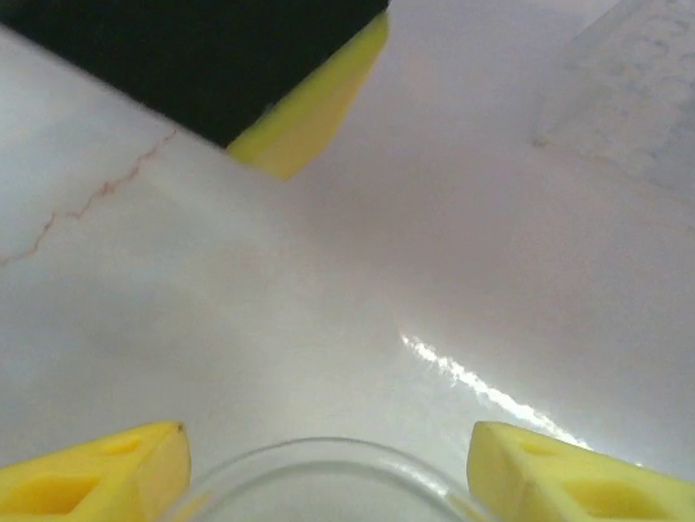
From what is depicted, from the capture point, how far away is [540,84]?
22.5 centimetres

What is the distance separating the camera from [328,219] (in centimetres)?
17.3

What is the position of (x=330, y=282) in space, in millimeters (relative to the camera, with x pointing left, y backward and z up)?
(5, -156, -7)

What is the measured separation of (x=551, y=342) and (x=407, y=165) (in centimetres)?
8.4

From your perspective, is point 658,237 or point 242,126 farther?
point 658,237

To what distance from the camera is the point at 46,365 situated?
138 millimetres

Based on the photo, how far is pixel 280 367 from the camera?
13.7 centimetres

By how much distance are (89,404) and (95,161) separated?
107 millimetres

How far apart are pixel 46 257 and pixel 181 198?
0.161 ft

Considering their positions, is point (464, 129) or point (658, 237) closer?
point (658, 237)

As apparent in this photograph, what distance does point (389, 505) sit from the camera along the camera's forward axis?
0.11m

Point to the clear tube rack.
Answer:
(672, 76)

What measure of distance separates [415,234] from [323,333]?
4.8cm

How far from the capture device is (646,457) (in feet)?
0.40

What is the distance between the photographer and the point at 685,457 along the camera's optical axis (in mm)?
121

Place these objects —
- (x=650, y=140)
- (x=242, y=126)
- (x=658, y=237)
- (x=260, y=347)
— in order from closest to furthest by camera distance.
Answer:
(x=242, y=126), (x=260, y=347), (x=658, y=237), (x=650, y=140)

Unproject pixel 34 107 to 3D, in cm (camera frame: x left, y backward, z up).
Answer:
(14.3, -22.2, 7.0)

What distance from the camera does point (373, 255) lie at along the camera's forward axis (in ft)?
0.53
